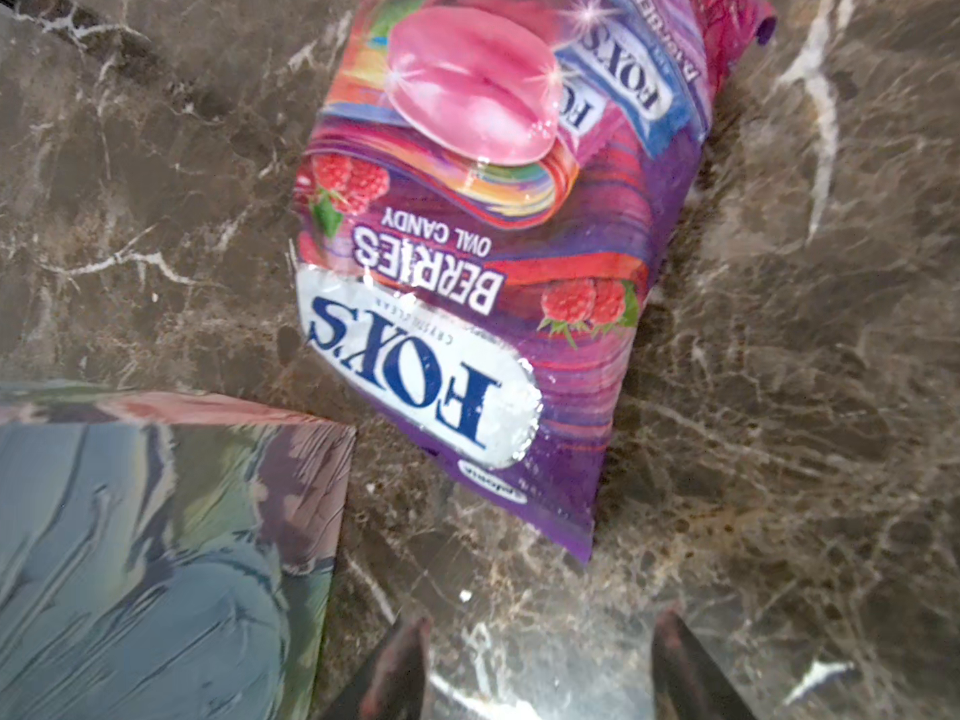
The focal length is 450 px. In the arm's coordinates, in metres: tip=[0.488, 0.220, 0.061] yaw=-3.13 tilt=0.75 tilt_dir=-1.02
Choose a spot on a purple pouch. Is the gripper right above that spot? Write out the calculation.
Purple pouch: pixel (486, 262)
Spot straight below the gripper: (601, 588)
Offset right in the image ≈ -0.018 m
Offset up in the image ≈ 0.083 m
Image right, in the arm's axes = (cos(yaw), sin(yaw)) = (cos(-3.13), sin(-3.13)) = (-1.000, -0.012)
Image up, in the arm's axes = (-sin(yaw), cos(yaw)) = (0.012, -1.000)
Move = offset right × image right + offset up × image up = -0.018 × (-1.000, -0.012) + 0.083 × (0.012, -1.000) = (0.019, -0.083) m
New position = tip + move = (0.488, 0.220) + (0.019, -0.083) = (0.507, 0.137) m
Length of the move = √(0.019² + (-0.083)²) = 0.085 m
Lined up (within 0.02 m)? 0.085 ≥ 0.02, so no
